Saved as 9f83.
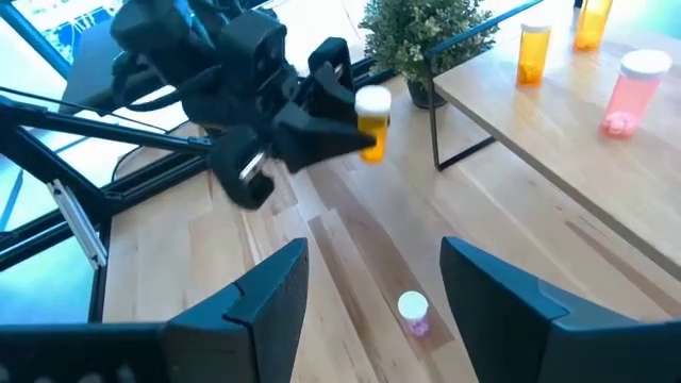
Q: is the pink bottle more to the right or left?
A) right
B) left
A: A
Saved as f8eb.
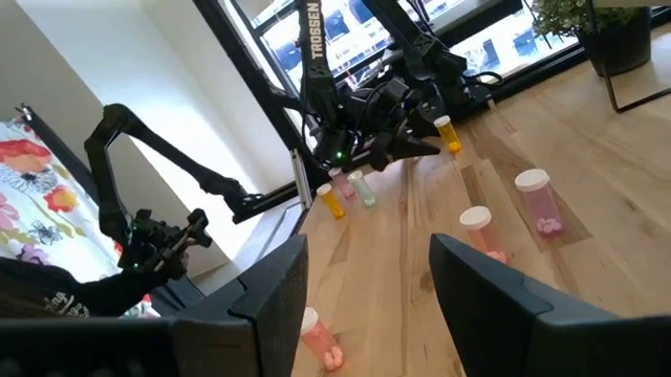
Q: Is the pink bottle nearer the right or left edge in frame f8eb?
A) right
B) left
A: A
